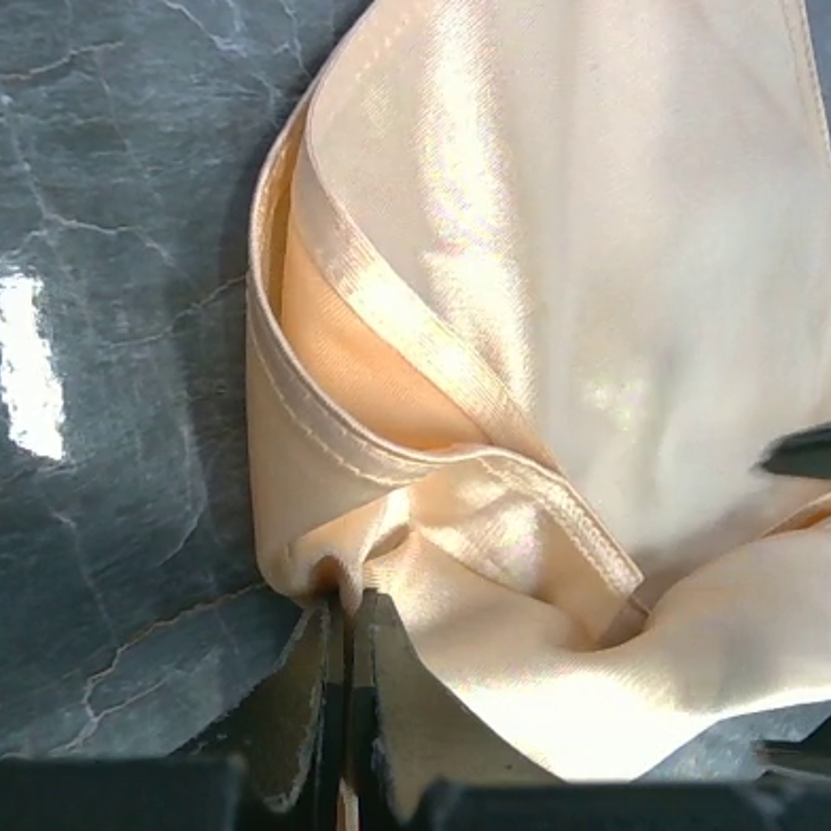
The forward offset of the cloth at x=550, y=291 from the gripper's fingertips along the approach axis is six centimetres.
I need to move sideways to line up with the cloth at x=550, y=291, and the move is four centimetres to the right.
